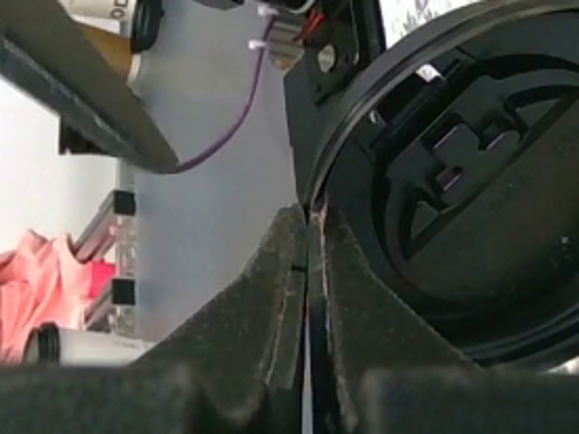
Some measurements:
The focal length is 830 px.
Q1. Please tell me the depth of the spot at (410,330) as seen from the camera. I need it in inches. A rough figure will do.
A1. Around 4 in.

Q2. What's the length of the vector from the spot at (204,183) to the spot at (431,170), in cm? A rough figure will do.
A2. It's about 64 cm.

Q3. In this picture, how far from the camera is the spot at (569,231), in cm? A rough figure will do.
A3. That's 17 cm.

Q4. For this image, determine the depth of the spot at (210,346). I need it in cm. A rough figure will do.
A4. Somewhere near 9 cm.

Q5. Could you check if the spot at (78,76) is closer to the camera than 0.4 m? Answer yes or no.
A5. yes

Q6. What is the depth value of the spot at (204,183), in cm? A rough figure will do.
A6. Somewhere near 79 cm.

